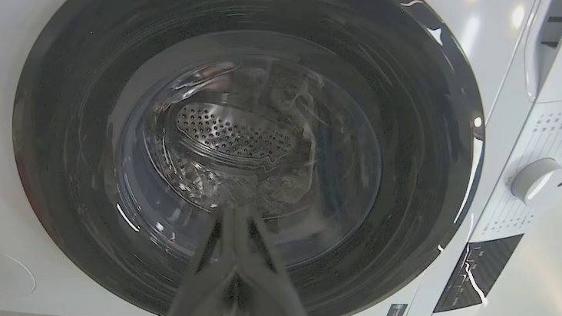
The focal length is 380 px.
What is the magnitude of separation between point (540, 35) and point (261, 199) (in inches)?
14.13

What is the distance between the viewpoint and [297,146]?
47.6 cm

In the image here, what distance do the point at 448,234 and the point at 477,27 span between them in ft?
0.749

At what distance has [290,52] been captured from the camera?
0.392 metres

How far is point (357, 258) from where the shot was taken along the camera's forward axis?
0.492 meters

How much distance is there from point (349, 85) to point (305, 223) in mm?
211

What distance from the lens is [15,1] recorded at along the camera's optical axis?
1.210 feet

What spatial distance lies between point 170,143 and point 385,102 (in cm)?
25.9

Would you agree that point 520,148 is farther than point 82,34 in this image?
Yes

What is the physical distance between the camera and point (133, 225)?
496mm

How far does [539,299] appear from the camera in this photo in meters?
0.696

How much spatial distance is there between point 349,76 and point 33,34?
0.333m

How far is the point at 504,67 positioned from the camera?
42.8 centimetres

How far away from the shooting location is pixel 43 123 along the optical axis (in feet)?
1.266

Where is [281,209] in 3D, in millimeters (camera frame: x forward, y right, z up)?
(531, -1, -73)

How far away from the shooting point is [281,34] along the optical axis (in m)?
0.379

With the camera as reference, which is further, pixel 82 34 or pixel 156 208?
pixel 156 208

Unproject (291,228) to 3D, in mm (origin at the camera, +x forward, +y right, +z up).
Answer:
(538, 13, -101)

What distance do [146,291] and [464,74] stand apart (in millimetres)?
483

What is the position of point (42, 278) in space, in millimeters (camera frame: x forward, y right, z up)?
(587, -405, -205)
